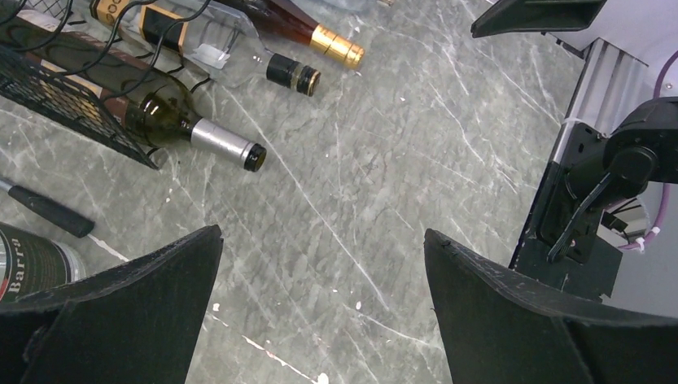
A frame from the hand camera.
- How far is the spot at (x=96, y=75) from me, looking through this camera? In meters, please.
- Close to 0.313 m.
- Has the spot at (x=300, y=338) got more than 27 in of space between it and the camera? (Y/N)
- N
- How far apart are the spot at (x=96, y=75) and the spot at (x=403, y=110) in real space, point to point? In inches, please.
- Looks like 13.2 in.
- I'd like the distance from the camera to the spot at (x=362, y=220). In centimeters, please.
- Maybe 39.8 cm.
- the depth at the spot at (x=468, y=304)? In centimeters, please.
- Maybe 10.0 cm.
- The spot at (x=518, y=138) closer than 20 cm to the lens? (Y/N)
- N
